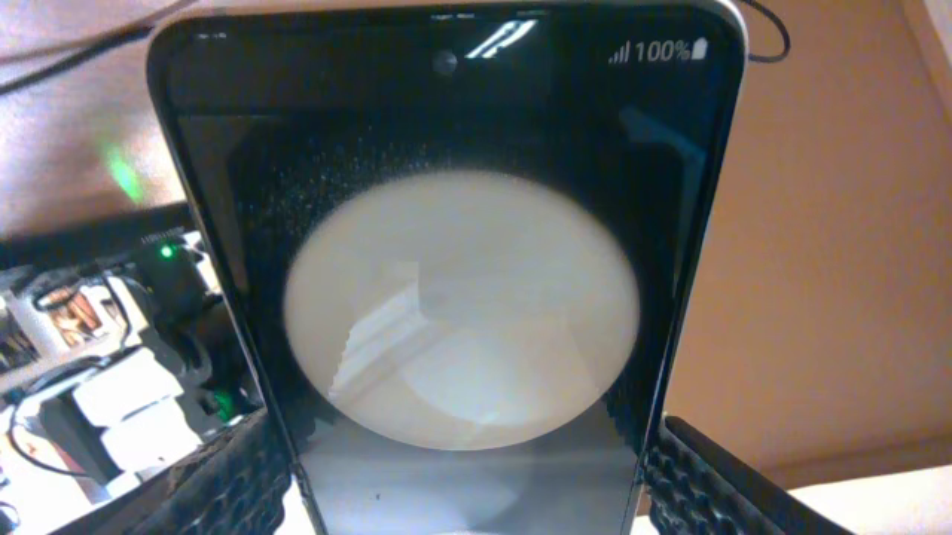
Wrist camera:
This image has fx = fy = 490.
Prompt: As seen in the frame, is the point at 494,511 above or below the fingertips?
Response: below

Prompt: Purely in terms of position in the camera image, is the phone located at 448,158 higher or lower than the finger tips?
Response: higher

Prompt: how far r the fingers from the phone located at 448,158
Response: 0.058 m

